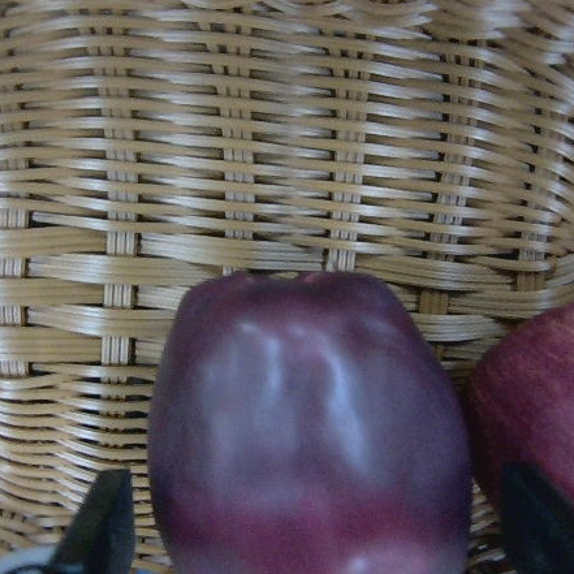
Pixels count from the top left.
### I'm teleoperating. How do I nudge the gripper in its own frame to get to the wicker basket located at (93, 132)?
left: 6.1cm / up: 9.2cm / forward: 1.9cm

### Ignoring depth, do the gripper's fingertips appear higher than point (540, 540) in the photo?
yes

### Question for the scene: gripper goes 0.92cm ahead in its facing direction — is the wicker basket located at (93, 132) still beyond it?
yes

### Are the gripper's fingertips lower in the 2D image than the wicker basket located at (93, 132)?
yes

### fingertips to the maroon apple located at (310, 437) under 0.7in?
no

